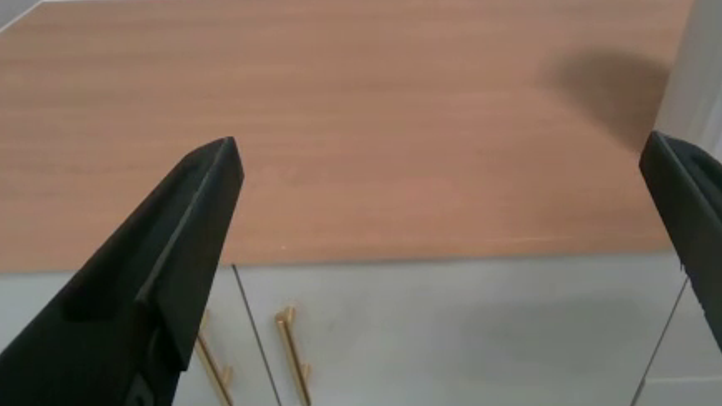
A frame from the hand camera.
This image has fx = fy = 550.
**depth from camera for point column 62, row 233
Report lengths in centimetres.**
About 42.9 centimetres

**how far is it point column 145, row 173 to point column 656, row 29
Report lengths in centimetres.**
About 61.3 centimetres

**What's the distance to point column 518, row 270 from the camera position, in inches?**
About 16.2 inches

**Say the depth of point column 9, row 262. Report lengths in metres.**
About 0.421 metres

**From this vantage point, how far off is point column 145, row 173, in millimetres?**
About 478 millimetres

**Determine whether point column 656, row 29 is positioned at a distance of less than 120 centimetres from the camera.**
Yes

